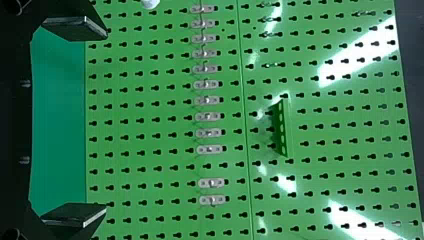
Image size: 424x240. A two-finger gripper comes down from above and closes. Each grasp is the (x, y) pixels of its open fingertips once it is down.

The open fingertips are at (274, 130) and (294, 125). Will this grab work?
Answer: Yes

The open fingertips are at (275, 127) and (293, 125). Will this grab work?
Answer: Yes

